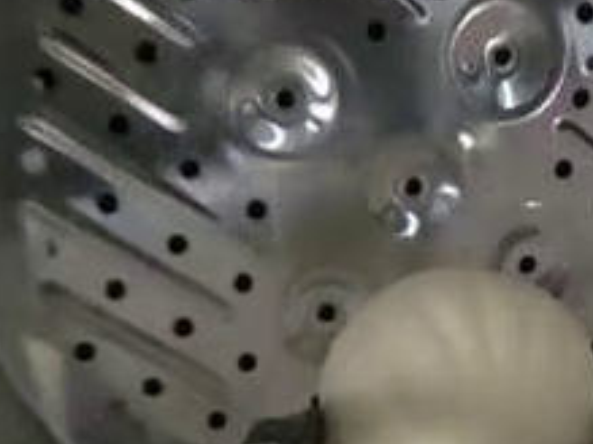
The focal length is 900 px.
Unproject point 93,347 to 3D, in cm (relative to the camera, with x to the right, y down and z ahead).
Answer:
(-6.4, 4.1, 30.1)

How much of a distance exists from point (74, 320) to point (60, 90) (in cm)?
7.3

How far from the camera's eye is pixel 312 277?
0.302m

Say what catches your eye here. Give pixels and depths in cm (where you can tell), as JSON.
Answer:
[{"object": "baozi", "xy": [453, 399]}, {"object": "steamer", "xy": [142, 128], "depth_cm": 28.3}]

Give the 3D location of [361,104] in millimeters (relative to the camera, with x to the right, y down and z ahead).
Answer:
(21, -37, 287)

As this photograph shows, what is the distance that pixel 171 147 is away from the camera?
11.25 inches

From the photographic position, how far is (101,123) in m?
0.282

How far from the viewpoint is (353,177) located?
0.294 m

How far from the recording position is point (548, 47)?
11.34 inches

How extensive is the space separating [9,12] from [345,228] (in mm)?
118

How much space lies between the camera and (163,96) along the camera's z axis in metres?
0.281

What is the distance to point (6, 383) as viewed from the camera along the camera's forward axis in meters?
0.281

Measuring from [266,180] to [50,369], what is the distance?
9.0 centimetres

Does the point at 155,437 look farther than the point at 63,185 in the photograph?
Yes

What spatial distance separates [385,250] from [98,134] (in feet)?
0.322

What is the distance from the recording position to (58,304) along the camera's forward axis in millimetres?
295
